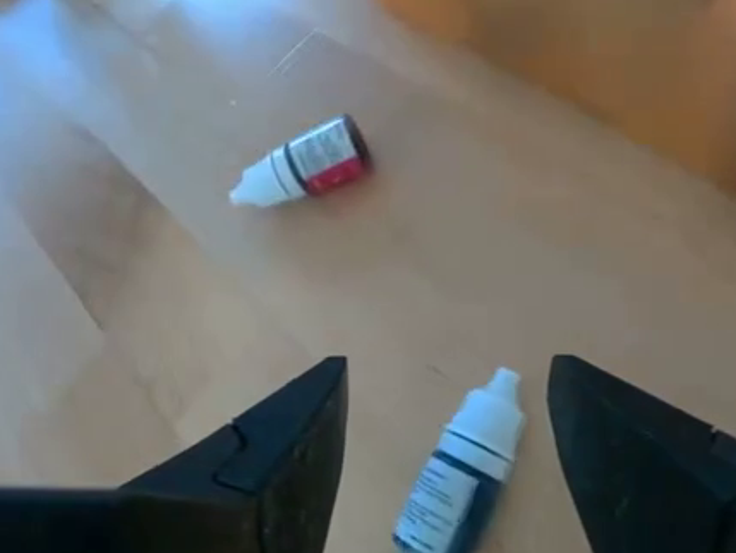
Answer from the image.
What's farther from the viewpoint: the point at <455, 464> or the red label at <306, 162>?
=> the red label at <306, 162>
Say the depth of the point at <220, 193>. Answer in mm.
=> approximately 206 mm
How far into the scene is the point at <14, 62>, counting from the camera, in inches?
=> approximately 11.3 in
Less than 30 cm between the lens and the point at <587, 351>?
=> yes
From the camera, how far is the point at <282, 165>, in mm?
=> approximately 180 mm
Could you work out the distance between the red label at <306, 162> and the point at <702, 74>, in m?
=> approximately 0.110 m
